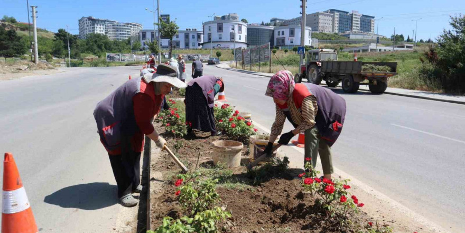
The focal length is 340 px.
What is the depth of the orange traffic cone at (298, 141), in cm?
658.2
